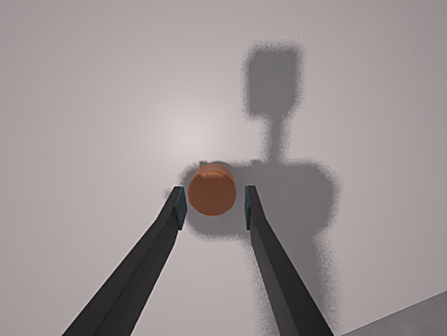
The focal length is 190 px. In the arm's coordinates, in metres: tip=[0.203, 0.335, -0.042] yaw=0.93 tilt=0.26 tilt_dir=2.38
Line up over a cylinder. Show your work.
Cylinder: pixel (212, 190)
Where the gripper would land: (216, 184)
Gap right in the picture ≈ -0.003 m
Gap up in the picture ≈ -0.005 m
Picture right, in the arm's axes = (cos(yaw), sin(yaw)) = (cos(0.93), sin(0.93)) = (0.598, 0.802)
Picture up, in the arm's axes = (-sin(yaw), cos(yaw)) = (-0.802, 0.598)
Move = gap right × picture right + gap up × picture up = -0.003 × (0.598, 0.802) + (-0.005) × (-0.802, 0.598) = (0.002, -0.005) m
Goal = tip + move = (0.203, 0.335) + (0.002, -0.005) = (0.205, 0.330) m
Distance to move = √(0.002² + (-0.005)²) = 0.005 m
Lined up to begin with (within 0.02 m)? 0.005 < 0.02, so yes
